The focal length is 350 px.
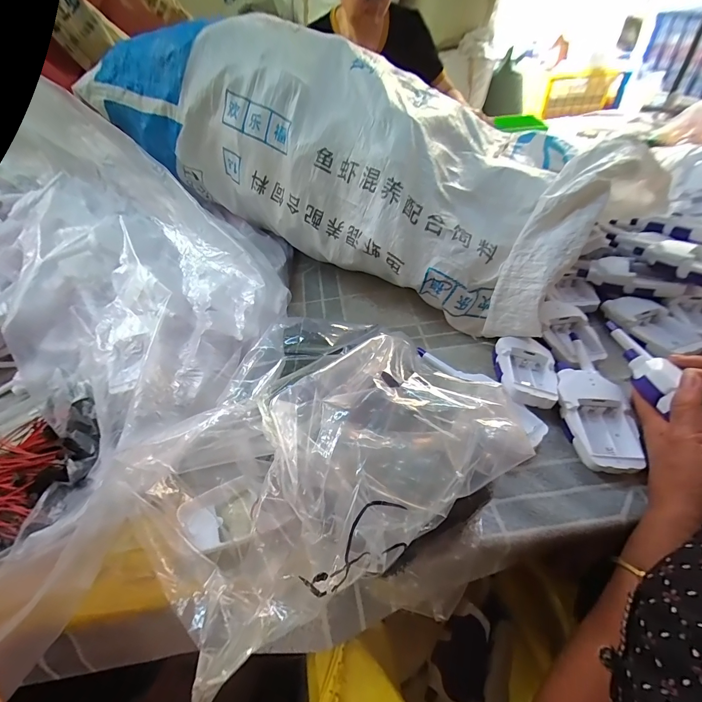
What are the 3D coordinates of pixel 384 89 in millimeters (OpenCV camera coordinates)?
(45, -346, 452)

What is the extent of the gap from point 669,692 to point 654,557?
125mm

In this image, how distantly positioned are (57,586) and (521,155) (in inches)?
28.27

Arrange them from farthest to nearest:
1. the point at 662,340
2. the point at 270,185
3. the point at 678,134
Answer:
the point at 678,134
the point at 270,185
the point at 662,340

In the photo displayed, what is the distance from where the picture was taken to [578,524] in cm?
30.2

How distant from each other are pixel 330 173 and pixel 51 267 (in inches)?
14.81

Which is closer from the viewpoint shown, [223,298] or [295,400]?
[295,400]

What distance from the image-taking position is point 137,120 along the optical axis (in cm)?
50.6

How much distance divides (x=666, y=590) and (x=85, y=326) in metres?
0.57

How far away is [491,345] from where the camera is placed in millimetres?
453

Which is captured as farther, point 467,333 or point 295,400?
point 467,333

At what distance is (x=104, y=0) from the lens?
657 mm

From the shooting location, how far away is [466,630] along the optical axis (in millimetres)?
456

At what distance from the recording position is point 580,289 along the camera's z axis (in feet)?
1.61

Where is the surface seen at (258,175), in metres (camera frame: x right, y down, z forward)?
(-0.136, -0.258, 0.503)

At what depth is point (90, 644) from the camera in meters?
0.29

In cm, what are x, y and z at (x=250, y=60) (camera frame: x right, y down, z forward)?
(-13.5, -39.1, 45.9)

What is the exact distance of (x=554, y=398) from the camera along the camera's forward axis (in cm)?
35.2

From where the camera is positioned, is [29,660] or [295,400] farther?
[29,660]

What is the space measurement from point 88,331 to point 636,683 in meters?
0.56

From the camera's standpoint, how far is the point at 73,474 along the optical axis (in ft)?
1.10

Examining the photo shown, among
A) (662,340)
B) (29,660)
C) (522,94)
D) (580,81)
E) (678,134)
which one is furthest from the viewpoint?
(522,94)
